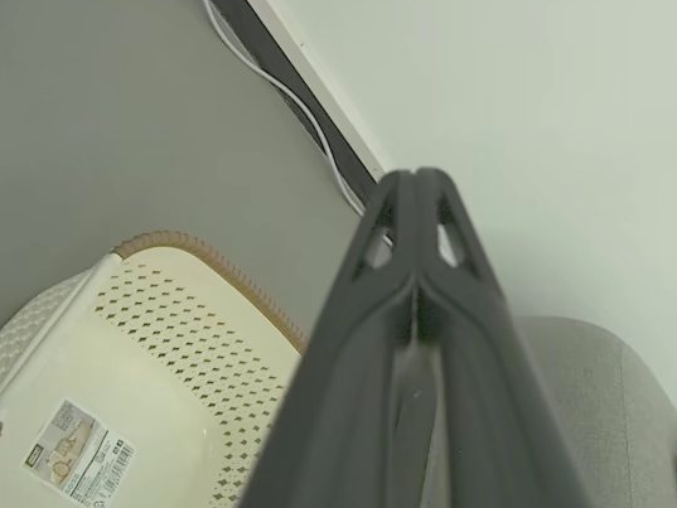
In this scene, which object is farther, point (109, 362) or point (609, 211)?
point (609, 211)

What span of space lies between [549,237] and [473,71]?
266 millimetres

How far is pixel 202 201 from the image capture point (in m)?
0.61

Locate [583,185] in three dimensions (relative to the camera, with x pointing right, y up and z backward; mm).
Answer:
(291, 79, -710)

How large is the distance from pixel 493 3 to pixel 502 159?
20.2 cm

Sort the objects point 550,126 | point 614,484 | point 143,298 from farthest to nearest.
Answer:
1. point 550,126
2. point 614,484
3. point 143,298

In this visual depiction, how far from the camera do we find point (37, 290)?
1.554ft

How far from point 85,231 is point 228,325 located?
0.14 meters

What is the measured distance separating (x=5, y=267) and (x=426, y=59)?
43.8 centimetres

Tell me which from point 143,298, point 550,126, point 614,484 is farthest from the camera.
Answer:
point 550,126

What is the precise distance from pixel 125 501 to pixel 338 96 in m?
0.46

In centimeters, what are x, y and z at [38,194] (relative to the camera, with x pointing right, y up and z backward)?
(-22.5, 4.6, -48.0)

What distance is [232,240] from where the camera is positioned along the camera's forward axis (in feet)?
2.07

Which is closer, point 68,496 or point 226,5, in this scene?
point 68,496

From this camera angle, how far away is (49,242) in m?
0.48

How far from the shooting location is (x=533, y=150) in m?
0.69

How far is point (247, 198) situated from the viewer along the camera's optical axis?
655mm

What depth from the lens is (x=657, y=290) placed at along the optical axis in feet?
2.63

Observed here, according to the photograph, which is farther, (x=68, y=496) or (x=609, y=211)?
(x=609, y=211)

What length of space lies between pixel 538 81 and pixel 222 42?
1.137ft

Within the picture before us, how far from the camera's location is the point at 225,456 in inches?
22.03

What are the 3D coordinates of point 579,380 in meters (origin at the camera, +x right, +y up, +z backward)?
(0.243, -0.127, -0.629)

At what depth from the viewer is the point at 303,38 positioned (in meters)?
0.67
